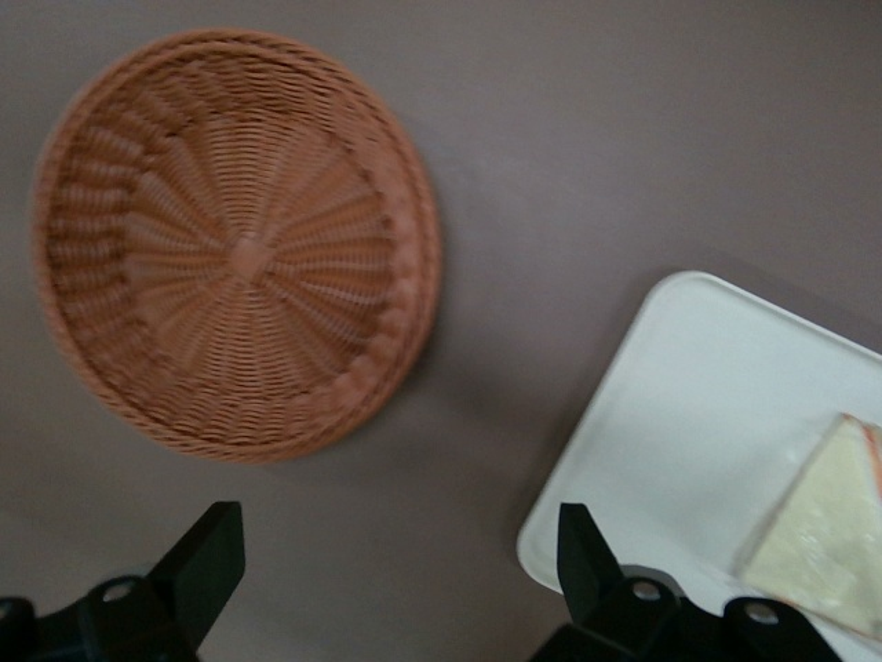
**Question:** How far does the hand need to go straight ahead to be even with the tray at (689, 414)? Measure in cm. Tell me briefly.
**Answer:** 22.5 cm in the pointing direction.

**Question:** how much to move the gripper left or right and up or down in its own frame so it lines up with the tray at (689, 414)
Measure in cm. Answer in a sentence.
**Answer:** The gripper should go 19.5 cm to the right and 4.2 cm down.

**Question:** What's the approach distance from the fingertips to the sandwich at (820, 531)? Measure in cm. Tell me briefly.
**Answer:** Around 21.0 cm forward.

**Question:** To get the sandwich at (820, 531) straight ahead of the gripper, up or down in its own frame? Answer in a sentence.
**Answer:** It's down.

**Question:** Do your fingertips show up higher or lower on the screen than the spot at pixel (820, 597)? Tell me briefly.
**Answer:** In the picture, the fingertips appear higher than the spot at pixel (820, 597).

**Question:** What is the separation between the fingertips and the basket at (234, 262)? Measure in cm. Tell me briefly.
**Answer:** Looks like 30.9 cm.

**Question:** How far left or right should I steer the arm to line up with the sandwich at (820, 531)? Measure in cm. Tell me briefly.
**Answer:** 29.1 cm to the right.

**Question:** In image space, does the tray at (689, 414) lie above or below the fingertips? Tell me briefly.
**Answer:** The tray at (689, 414) appears above the fingertips in the photo.

